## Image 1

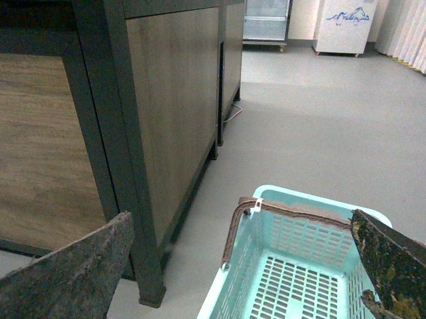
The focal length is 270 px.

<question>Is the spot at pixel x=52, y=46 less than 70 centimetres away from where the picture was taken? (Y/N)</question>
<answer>Y</answer>
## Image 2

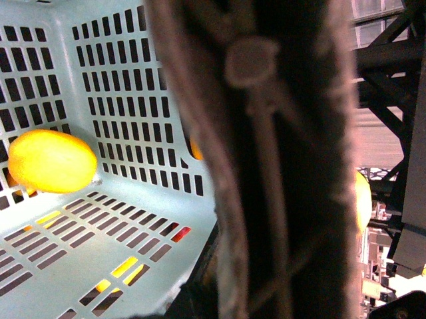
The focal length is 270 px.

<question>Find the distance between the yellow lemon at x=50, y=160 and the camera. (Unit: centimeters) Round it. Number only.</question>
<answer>25</answer>
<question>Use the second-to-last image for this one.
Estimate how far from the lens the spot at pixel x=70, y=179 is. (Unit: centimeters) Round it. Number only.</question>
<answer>44</answer>
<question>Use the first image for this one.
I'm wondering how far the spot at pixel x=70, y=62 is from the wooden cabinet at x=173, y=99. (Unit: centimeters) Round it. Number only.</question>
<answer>24</answer>
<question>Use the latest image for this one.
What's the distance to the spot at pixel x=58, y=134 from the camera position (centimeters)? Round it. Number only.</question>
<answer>27</answer>
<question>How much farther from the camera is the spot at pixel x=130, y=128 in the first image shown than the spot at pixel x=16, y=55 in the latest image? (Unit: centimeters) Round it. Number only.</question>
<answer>11</answer>
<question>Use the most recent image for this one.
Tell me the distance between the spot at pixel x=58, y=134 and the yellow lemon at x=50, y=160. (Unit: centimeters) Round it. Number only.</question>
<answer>3</answer>
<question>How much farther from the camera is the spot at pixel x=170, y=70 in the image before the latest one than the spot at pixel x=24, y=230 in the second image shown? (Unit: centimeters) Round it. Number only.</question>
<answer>22</answer>
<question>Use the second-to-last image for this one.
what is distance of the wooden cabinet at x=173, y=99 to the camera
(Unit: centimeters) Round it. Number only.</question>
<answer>54</answer>
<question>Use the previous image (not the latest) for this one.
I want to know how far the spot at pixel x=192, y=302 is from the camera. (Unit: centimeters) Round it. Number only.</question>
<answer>58</answer>
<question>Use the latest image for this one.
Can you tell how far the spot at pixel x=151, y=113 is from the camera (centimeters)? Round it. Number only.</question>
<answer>27</answer>
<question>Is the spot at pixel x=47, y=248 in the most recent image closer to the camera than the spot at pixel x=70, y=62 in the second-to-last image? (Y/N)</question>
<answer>Y</answer>
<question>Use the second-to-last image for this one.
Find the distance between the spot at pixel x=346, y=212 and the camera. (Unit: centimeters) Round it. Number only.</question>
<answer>58</answer>
